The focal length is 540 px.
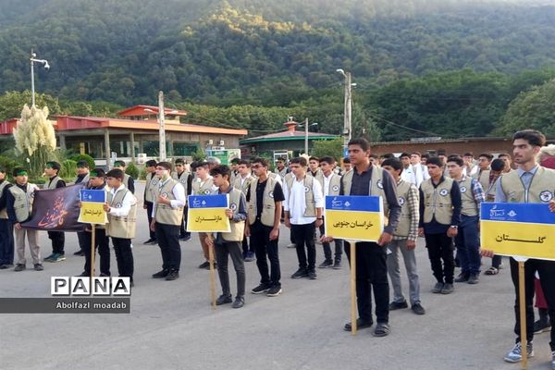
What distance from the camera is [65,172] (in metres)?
27.3

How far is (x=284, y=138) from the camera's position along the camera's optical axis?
55594 millimetres

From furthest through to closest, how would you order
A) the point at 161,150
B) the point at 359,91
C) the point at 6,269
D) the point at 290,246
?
the point at 359,91 > the point at 161,150 > the point at 290,246 > the point at 6,269

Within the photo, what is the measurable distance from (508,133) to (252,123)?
30820mm

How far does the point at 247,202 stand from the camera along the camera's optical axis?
322 inches

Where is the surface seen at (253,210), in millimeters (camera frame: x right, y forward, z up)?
(-350, 7961, -377)

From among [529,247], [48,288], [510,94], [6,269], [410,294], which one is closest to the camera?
[529,247]

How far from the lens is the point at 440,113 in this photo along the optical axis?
68.8 m

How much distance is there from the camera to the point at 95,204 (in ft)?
26.8

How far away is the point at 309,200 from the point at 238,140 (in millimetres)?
44416

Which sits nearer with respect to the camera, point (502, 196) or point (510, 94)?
point (502, 196)

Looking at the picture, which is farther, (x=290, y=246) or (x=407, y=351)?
(x=290, y=246)

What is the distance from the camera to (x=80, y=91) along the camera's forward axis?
74062 millimetres

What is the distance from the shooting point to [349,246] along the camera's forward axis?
6281mm

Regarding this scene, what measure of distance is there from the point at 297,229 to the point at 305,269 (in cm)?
67

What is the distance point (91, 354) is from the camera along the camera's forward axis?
17.6ft

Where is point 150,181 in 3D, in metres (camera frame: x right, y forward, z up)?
(-2.91, 12.27, 0.07)

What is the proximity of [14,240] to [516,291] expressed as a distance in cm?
907

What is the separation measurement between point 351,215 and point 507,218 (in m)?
1.57

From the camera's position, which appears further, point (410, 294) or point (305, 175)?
point (305, 175)

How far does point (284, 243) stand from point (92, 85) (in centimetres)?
7252

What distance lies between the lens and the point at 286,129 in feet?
221

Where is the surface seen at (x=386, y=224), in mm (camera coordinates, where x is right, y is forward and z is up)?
(1165, 5750, -421)
